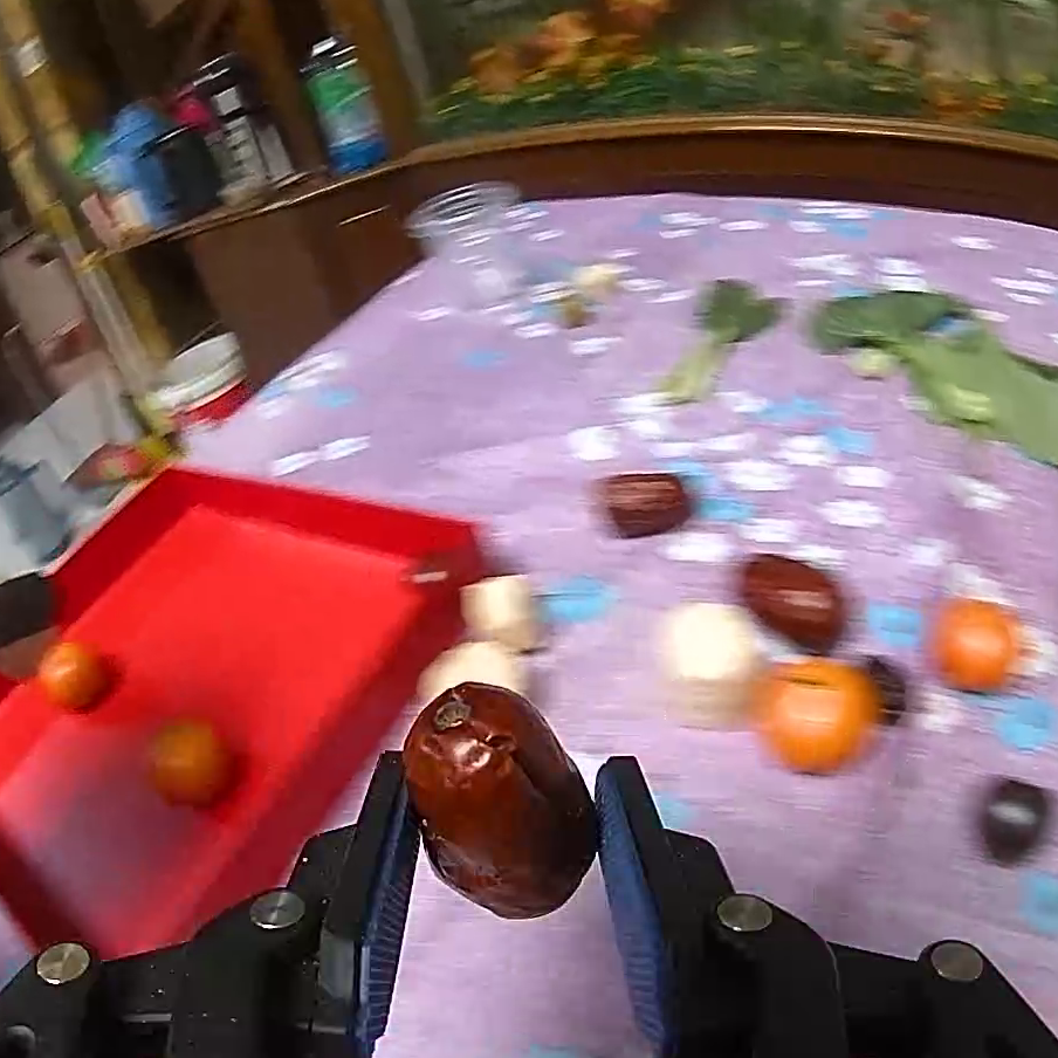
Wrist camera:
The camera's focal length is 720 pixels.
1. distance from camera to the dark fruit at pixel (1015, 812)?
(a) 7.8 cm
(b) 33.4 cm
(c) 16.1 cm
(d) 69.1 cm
(c)
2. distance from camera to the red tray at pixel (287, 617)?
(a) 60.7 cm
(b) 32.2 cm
(b)
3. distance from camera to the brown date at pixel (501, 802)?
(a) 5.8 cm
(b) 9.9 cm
(b)
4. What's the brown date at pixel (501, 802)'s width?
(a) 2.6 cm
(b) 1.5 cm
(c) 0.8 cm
(a)
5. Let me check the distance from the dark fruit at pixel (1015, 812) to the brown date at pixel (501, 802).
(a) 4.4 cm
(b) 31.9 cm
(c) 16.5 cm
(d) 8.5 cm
(c)
